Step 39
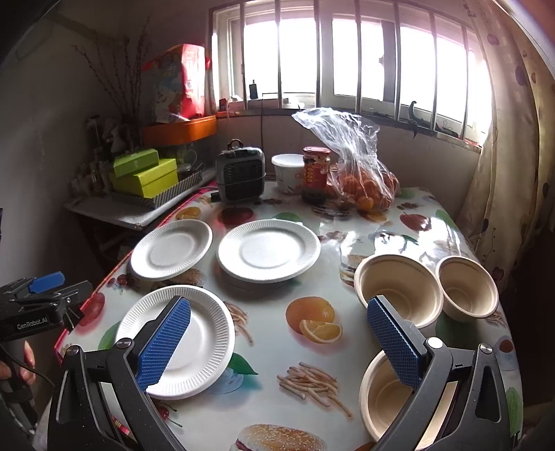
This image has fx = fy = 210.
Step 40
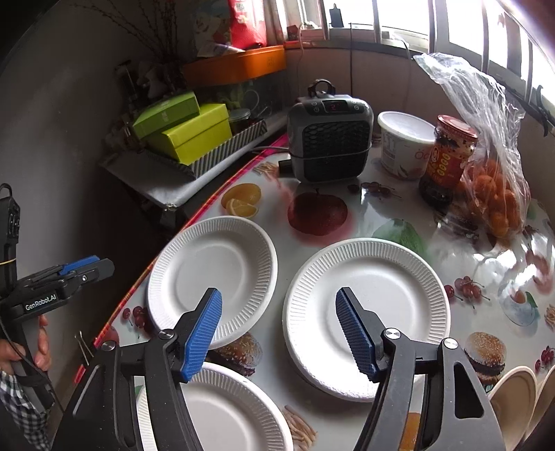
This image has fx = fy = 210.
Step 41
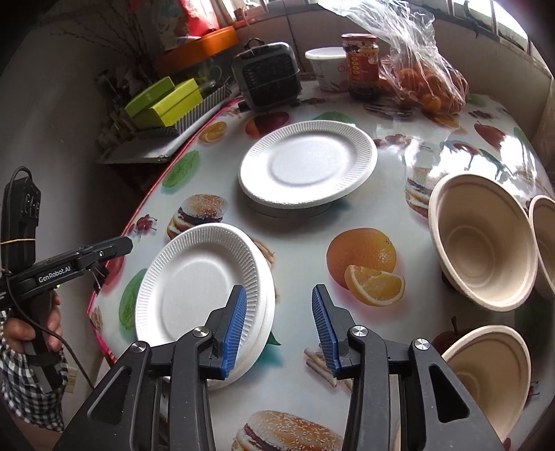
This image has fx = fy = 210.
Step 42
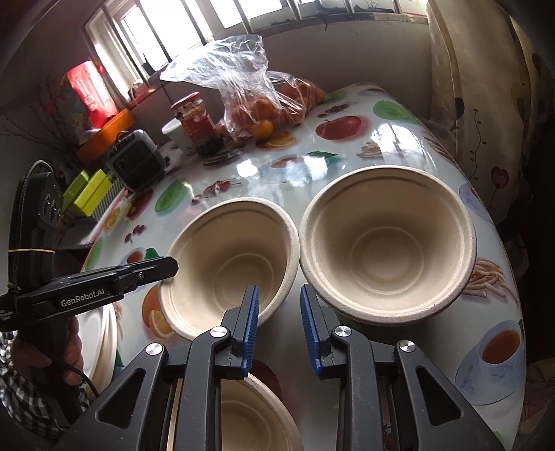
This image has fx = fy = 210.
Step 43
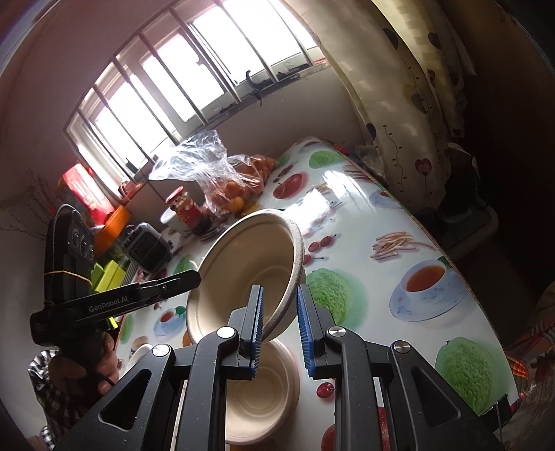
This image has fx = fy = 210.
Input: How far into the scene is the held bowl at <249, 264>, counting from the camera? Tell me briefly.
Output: About 203 mm from the camera.
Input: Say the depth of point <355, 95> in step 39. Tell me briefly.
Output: It's 629 mm away.
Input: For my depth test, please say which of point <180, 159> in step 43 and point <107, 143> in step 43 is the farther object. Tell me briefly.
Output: Point <107, 143> in step 43 is the farther one.
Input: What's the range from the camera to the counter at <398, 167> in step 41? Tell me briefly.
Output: It's about 224 mm away.
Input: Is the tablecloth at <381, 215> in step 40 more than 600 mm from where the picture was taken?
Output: no
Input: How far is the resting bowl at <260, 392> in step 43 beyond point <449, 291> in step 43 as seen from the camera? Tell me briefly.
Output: The resting bowl at <260, 392> in step 43 sits 38 mm further back.
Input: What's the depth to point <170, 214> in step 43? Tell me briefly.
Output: It's about 583 mm away.
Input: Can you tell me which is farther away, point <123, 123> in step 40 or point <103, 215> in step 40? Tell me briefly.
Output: Point <103, 215> in step 40 is more distant.
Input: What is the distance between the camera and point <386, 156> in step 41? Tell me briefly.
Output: Its depth is about 237 mm.
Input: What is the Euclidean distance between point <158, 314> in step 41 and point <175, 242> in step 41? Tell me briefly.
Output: Close to 86 mm.
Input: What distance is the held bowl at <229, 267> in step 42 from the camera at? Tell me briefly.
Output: I'd say 210 mm.
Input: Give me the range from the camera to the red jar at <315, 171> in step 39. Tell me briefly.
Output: Roughly 477 mm from the viewpoint.
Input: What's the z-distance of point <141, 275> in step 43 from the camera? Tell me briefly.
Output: Close to 625 mm.
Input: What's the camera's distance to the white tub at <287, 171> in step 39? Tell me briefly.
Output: Around 531 mm.
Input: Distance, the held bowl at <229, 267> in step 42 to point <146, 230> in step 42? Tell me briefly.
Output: It's about 222 mm.
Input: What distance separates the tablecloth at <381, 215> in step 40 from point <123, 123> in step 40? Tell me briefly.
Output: Close to 931 mm.
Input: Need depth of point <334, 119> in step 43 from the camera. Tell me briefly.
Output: The depth is 642 mm.
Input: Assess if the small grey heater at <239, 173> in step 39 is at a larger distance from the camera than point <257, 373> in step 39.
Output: yes
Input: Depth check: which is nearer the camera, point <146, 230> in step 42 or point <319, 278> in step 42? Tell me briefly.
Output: The closer one is point <319, 278> in step 42.
